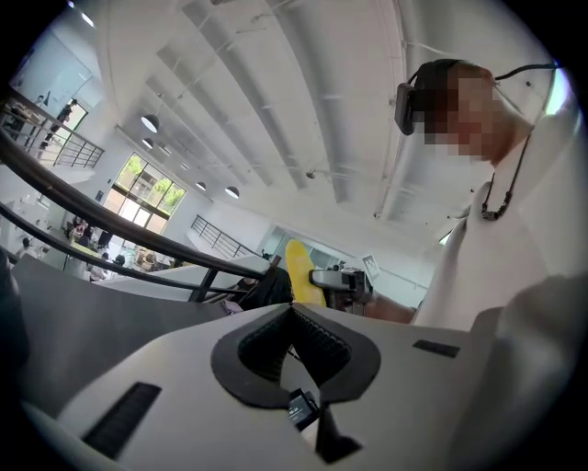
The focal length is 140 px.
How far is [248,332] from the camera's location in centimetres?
6.4

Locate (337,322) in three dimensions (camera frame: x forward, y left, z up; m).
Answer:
(0.075, -0.026, -0.054)

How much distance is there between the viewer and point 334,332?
6.4 centimetres

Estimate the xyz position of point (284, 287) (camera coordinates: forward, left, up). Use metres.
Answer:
(1.304, 0.099, -0.517)

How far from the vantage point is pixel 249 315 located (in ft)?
0.274

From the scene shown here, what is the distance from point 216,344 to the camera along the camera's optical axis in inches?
2.01

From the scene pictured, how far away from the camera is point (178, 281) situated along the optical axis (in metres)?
0.619

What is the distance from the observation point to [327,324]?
0.074 meters

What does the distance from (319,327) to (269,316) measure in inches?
1.30

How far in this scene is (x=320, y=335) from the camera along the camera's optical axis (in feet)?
0.236

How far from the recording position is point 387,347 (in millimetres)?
46

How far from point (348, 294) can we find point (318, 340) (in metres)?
0.196

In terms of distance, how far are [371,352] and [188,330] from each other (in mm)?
93

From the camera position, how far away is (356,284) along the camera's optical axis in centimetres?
24.2

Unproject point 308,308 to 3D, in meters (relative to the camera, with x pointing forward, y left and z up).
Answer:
(0.096, -0.010, -0.055)
